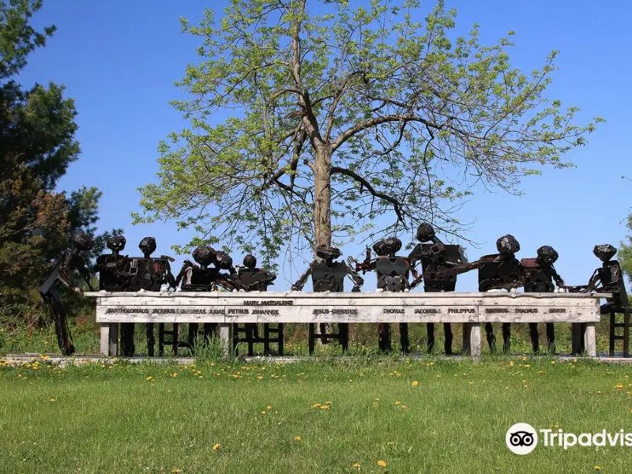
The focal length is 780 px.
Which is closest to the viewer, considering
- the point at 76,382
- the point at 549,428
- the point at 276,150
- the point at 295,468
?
the point at 295,468

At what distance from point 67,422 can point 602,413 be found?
17.6ft

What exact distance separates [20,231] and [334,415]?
16.9 meters

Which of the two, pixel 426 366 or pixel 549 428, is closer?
pixel 549 428

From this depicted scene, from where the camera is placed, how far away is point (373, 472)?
18.9 feet

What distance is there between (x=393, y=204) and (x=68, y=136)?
1047cm

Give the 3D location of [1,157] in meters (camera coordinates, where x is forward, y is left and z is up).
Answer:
(22.66, 9.14, 2.31)

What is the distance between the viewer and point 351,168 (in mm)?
22409

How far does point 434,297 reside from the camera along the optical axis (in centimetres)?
1285

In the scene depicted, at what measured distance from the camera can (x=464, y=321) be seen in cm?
1289

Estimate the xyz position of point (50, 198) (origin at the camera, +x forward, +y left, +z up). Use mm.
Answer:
(22306, 7603, 1097)

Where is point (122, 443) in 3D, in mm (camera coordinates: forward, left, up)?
(6753, 1675, -1791)

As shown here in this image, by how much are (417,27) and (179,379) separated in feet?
41.8

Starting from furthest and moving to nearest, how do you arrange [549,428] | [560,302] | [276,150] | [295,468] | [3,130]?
[3,130], [276,150], [560,302], [549,428], [295,468]

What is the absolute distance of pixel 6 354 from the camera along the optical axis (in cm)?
1428

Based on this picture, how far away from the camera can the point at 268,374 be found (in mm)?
10980

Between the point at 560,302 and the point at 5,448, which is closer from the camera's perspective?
the point at 5,448

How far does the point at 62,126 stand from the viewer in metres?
23.8

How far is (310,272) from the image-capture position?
44.5 ft

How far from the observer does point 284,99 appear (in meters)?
22.2

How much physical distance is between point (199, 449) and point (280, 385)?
356 centimetres

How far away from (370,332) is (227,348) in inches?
314
